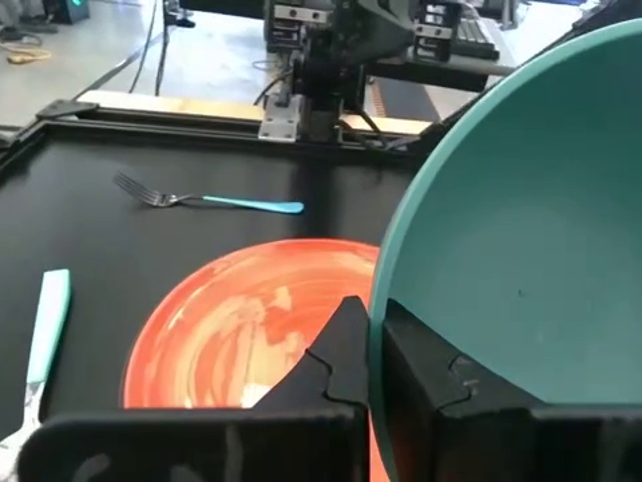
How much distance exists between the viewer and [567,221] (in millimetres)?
138

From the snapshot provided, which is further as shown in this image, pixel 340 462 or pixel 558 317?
pixel 558 317

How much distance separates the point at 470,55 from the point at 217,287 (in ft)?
2.495

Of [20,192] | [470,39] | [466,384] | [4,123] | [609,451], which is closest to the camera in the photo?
[609,451]

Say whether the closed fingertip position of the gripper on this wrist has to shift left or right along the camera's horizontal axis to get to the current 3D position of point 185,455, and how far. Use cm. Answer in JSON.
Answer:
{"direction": "left", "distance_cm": 2.4}

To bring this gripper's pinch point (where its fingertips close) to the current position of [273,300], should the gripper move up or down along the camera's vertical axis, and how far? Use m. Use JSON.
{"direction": "down", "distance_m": 0.028}

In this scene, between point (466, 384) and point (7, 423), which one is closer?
point (466, 384)

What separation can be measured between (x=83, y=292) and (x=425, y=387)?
0.365 m

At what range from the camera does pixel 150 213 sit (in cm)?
45.5

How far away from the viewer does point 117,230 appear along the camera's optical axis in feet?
1.405

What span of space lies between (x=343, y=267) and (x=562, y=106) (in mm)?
276

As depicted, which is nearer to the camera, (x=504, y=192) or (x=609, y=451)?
(x=609, y=451)

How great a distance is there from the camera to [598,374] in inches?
5.67

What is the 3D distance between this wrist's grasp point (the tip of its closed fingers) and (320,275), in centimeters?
26.7

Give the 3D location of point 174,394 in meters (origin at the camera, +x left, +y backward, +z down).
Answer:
(0.093, -0.276, 0.098)

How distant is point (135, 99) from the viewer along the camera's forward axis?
26.49 inches

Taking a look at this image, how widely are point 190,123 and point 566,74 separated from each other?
0.579 metres

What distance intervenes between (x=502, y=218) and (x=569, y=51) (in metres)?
0.050

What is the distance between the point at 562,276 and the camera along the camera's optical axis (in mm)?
142

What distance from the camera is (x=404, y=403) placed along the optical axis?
75 mm

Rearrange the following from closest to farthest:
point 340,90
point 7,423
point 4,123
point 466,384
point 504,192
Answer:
point 466,384
point 504,192
point 7,423
point 340,90
point 4,123

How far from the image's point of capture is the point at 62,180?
0.491 metres

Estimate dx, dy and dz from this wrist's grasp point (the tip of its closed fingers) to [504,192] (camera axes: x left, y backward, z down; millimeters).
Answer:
(-42, -19, -35)

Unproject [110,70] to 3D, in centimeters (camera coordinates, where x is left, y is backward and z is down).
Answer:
(142.7, -296.3, -115.7)

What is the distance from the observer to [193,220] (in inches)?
17.73

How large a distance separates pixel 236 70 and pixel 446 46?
270.3 centimetres

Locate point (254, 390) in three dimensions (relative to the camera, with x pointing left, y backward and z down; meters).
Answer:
(0.044, -0.292, 0.100)
